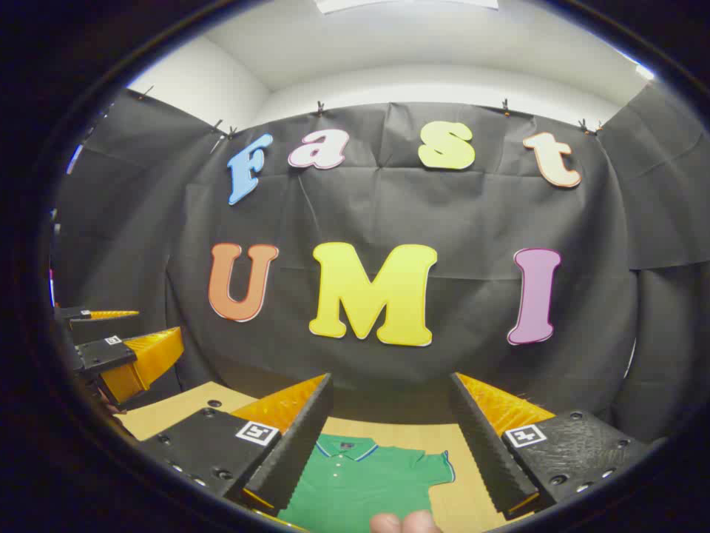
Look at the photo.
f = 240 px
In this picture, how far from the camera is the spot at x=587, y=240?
45.6 centimeters, roughly.
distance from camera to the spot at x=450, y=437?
48.9 centimeters from the camera.
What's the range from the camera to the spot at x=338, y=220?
71.2 centimeters.
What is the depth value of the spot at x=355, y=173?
The depth is 75.0 centimeters.
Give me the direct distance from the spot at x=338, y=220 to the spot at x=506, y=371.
About 72.3 centimeters.
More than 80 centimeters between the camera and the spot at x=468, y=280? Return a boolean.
False
